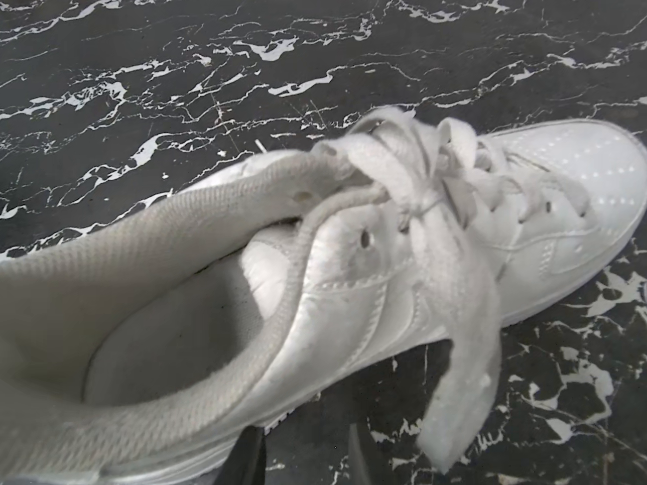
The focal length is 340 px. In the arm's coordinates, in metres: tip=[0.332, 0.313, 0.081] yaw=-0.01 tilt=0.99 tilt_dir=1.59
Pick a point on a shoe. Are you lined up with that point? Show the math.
Shoe: pixel (332, 279)
Where the gripper would land, going straight down: (313, 449)
Offset right in the picture ~ 0.007 m
Offset up in the picture ~ 0.031 m
Picture right, in the arm's axes = (cos(yaw), sin(yaw)) = (cos(-0.01), sin(-0.01)) = (1.000, -0.010)
Picture up, in the arm's axes = (-sin(yaw), cos(yaw)) = (0.010, 1.000)
Move = offset right * picture right + offset up * picture up = 0.007 * (1.000, -0.010) + 0.031 * (0.010, 1.000) = (0.007, 0.031) m
New position = tip + move = (0.332, 0.313) + (0.007, 0.031) = (0.339, 0.344) m
Length of the move = sqrt(0.007**2 + 0.031**2) = 0.032 m
Lined up (within 0.02 m)? 0.032 >= 0.02, so no
